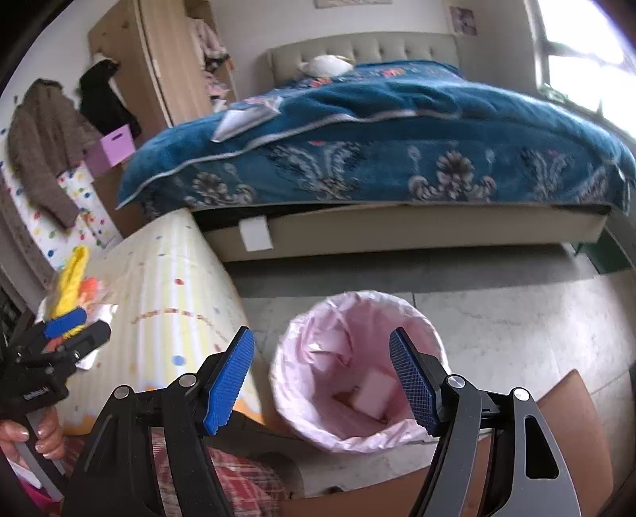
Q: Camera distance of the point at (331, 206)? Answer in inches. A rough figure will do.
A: 23 in.
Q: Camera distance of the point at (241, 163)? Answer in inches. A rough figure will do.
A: 19 in.
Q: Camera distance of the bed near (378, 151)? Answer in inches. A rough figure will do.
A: 18 in.
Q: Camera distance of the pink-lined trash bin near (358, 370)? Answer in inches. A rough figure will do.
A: 19 in.
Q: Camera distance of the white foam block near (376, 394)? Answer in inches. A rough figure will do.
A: 17 in.
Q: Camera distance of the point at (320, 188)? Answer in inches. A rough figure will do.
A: 21 in.
